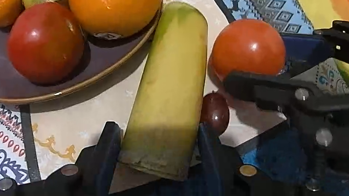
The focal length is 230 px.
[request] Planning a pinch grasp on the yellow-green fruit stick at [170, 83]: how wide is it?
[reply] I'd put it at 3.6 cm.
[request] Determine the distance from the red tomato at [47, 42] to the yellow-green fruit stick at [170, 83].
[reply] My estimate is 6.9 cm.
